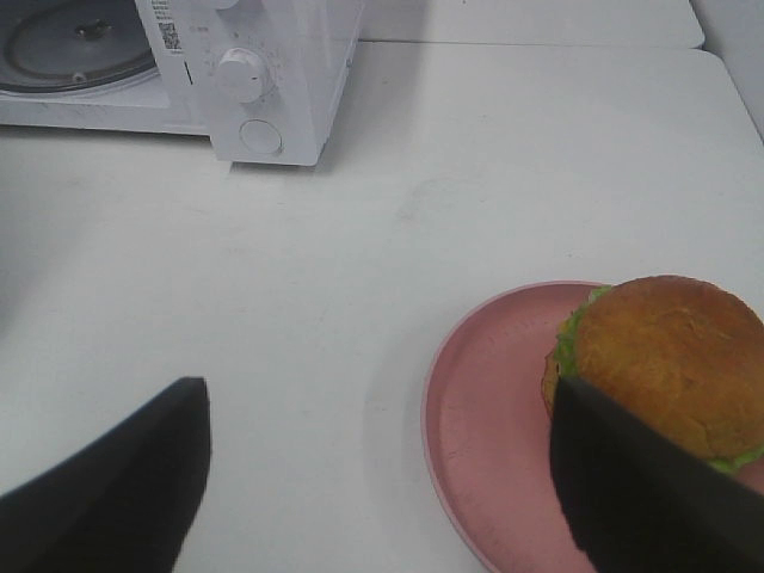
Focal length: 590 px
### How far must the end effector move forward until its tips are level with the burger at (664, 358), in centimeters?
14.9 centimeters

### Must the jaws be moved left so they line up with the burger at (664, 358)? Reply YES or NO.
NO

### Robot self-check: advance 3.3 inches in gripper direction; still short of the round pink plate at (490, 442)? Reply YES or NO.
YES

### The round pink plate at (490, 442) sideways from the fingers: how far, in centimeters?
Right by 7.0 centimeters

